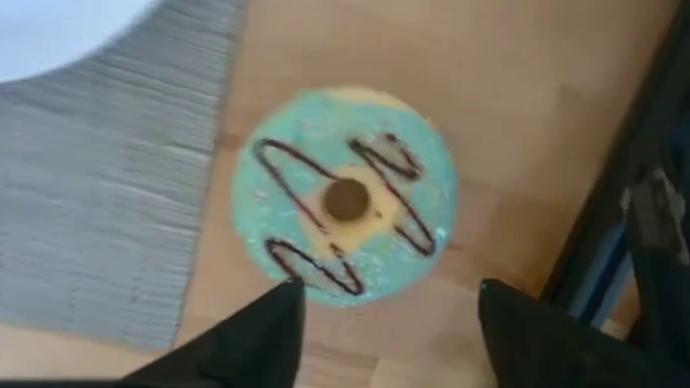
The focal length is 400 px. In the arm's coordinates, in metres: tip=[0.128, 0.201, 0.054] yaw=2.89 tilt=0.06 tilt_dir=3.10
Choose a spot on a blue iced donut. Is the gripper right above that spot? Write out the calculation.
Blue iced donut: at (404, 223)
Spot straight below the gripper: (374, 211)
Offset right in the image ≈ 0.013 m
Offset up in the image ≈ -0.006 m
Image right, in the arm's axes = (cos(yaw), sin(yaw)) = (cos(2.89), sin(2.89)) = (-0.969, 0.249)
Image up, in the arm's axes = (-sin(yaw), cos(yaw)) = (-0.249, -0.969)
Move = offset right * image right + offset up * image up = 0.013 * (-0.969, 0.249) + (-0.006) * (-0.249, -0.969) = (-0.011, 0.009) m
New position = tip + move = (0.128, 0.201) + (-0.011, 0.009) = (0.117, 0.210) m
Length of the move = sqrt((-0.011)^2 + 0.009^2) = 0.014 m
Lined up (within 0.02 m)? 0.014 < 0.02, so yes
